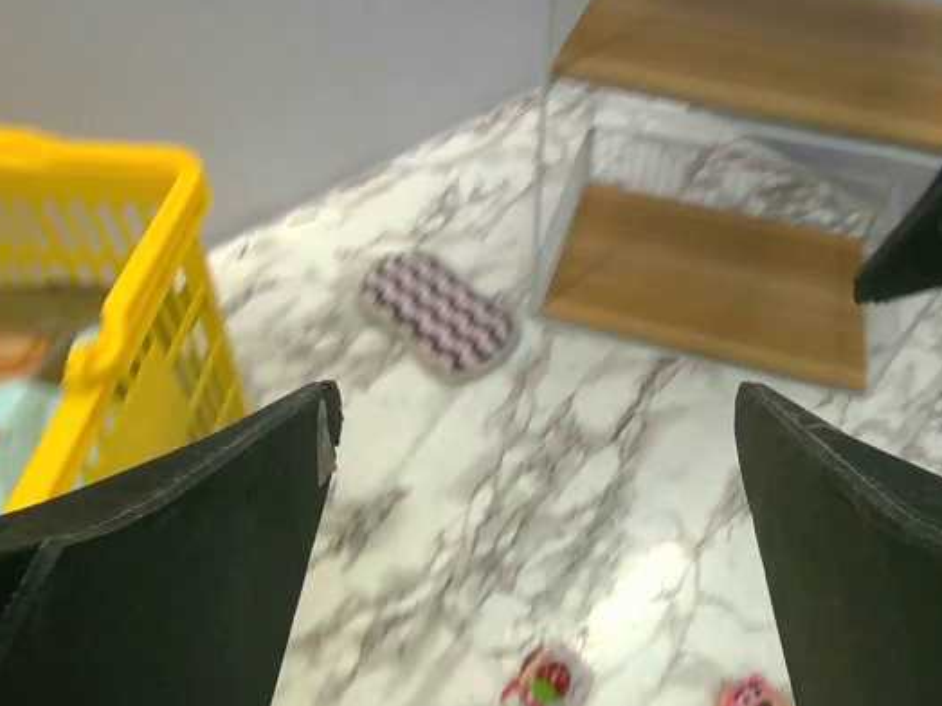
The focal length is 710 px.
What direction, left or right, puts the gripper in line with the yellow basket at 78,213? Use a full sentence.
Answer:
The side of the gripper that the yellow basket at 78,213 is on is the left.
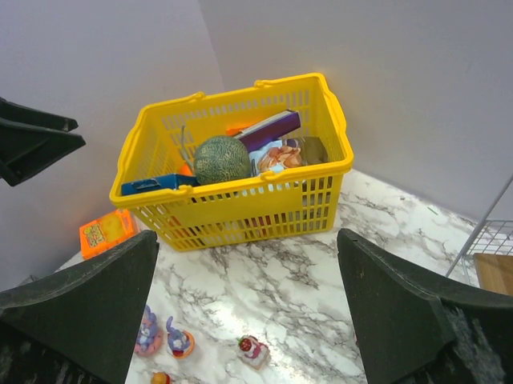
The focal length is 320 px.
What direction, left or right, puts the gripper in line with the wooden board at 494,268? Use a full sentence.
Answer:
The side of the gripper that the wooden board at 494,268 is on is the right.
